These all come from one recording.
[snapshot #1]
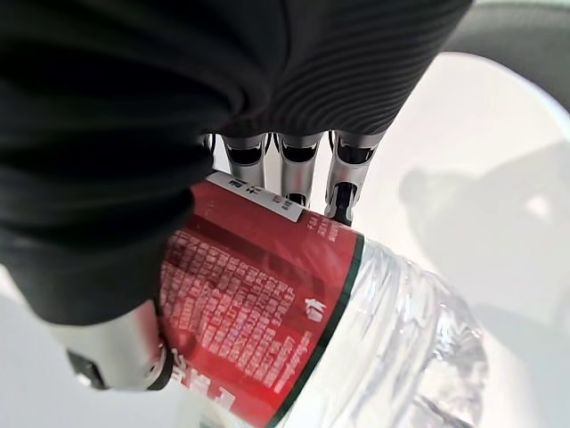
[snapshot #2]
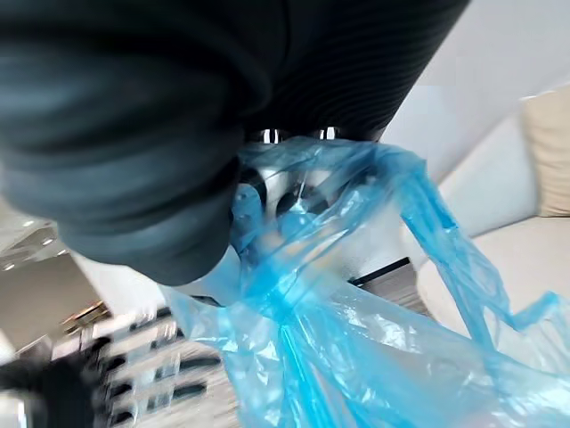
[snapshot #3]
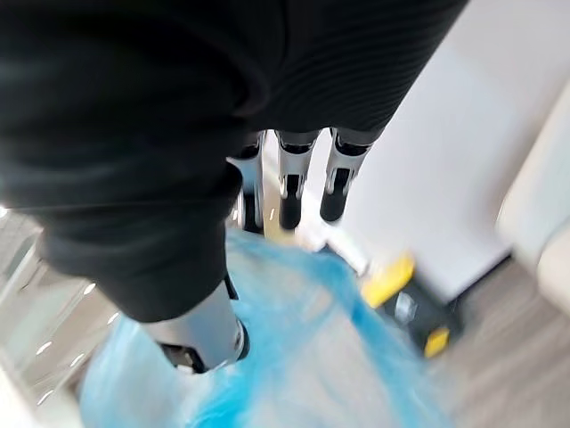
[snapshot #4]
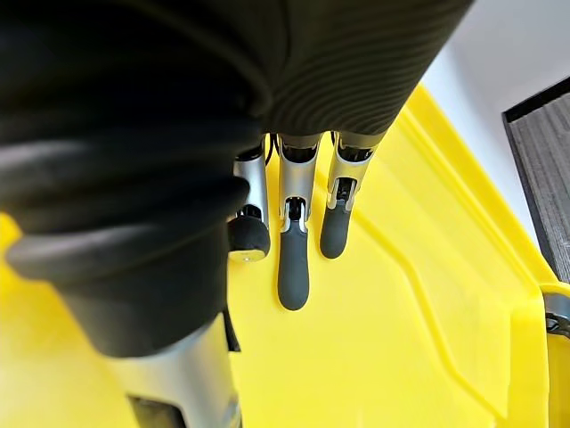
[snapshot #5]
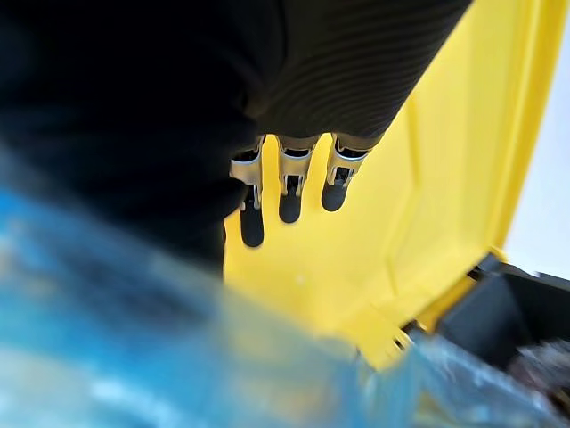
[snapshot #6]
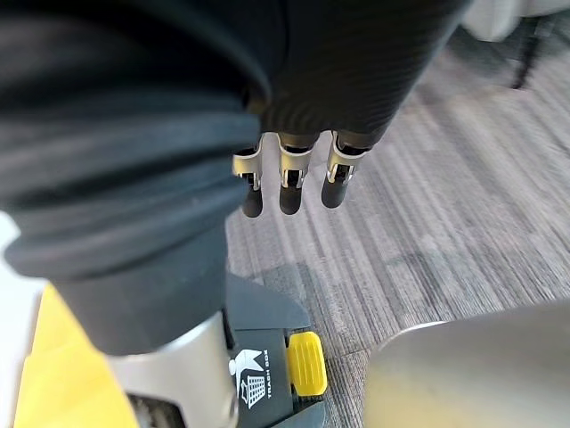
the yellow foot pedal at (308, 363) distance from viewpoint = 53.6 centimetres
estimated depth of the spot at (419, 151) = 63.0 centimetres
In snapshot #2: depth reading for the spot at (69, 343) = 19.1 centimetres
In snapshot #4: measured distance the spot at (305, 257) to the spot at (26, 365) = 12.1 centimetres
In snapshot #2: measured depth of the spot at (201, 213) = 6.3 centimetres
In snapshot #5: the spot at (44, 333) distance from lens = 8.7 centimetres
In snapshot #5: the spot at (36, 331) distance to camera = 8.6 centimetres
